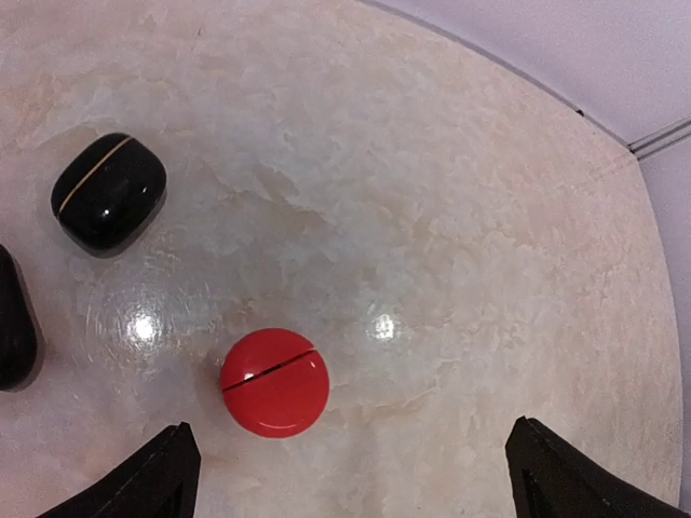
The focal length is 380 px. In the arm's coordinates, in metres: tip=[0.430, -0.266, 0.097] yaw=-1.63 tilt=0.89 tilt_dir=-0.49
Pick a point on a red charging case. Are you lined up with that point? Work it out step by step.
Red charging case: at (275, 382)
Going straight down, the gripper lands at: (278, 424)
Error right in the image: about -0.002 m
Error up in the image: about 0.018 m
Image right, in the arm's axes = (cos(yaw), sin(yaw)) = (cos(-1.63), sin(-1.63)) = (-0.059, -0.998)
Image up, in the arm's axes = (-sin(yaw), cos(yaw)) = (0.998, -0.059)
Move = error right * image right + error up * image up = -0.002 * (-0.059, -0.998) + 0.018 * (0.998, -0.059) = (0.018, 0.001) m
Goal = tip + move = (0.430, -0.266) + (0.018, 0.001) = (0.448, -0.265) m
Length of the move = sqrt(0.018^2 + 0.001^2) = 0.018 m
Lined up (within 0.02 m)? 0.018 < 0.02, so yes
